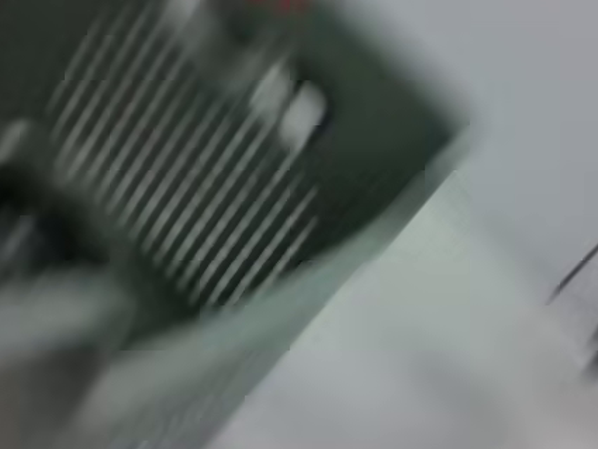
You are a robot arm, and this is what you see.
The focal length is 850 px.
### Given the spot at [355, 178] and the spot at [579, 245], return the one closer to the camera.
spot at [355, 178]

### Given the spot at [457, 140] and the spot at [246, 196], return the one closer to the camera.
spot at [457, 140]

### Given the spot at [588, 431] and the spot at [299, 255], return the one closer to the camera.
spot at [299, 255]

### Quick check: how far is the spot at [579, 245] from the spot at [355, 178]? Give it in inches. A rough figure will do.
22

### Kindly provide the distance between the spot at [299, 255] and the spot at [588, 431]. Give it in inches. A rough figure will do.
13

